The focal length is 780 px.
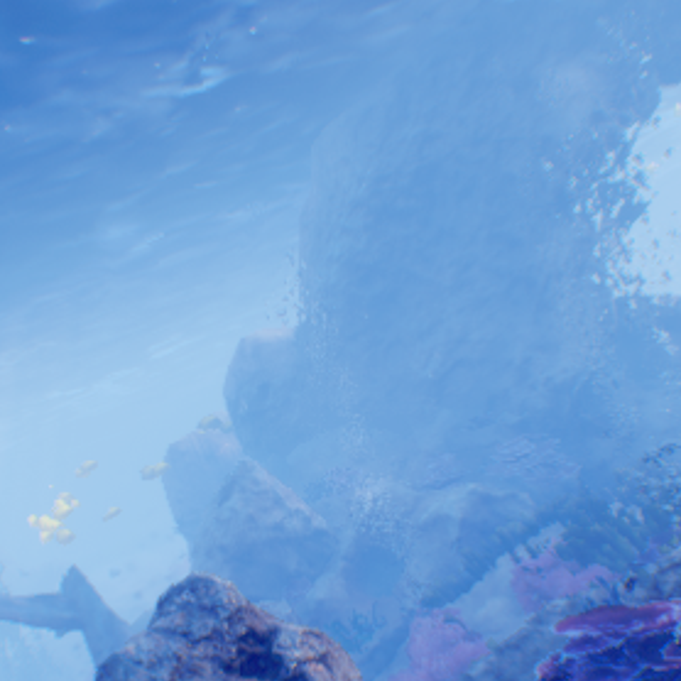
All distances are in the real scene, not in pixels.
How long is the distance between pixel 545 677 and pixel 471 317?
1588cm

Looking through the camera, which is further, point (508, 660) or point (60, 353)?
point (60, 353)

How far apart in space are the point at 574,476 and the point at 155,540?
1983 inches

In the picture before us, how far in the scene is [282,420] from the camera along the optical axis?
23560 millimetres

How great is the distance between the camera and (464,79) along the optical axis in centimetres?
2024

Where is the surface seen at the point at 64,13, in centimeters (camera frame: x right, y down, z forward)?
(-430, -495, 1266)

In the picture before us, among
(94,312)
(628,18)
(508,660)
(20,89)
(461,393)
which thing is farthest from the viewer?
(94,312)

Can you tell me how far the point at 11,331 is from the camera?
30.6 meters

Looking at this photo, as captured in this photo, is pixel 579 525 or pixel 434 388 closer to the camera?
pixel 579 525

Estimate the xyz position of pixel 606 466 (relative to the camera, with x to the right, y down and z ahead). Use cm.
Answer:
(643, 319, 1927)

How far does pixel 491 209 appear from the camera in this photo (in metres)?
21.1

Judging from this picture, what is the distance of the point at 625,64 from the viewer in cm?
1921

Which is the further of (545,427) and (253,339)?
(253,339)

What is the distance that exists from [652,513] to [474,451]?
868 centimetres

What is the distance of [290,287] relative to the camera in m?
47.3

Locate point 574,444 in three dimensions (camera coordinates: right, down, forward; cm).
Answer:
(584, 274, 1992)

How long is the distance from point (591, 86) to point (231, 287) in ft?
78.8

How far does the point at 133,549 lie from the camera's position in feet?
201

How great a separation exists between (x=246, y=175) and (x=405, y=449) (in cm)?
931

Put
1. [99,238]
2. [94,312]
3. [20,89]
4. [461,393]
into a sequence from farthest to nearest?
[94,312], [99,238], [461,393], [20,89]

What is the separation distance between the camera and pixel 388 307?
2229cm

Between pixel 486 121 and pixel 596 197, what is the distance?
3609 mm

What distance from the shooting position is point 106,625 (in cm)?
1599
